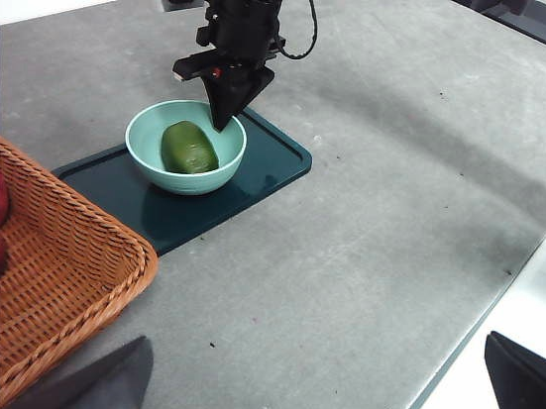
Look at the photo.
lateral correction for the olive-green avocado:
14.3 cm to the left.
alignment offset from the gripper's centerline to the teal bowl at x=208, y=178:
11.7 cm to the left, then 3.4 cm down.
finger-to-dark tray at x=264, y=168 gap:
44.3 cm.
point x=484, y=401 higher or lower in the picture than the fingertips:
Lower.
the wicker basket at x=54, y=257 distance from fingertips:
39.1 cm.
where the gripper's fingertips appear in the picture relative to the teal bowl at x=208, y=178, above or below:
Below.
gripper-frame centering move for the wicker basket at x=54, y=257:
25.0 cm to the left, then 9.5 cm down.
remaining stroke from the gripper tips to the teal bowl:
35.2 cm.
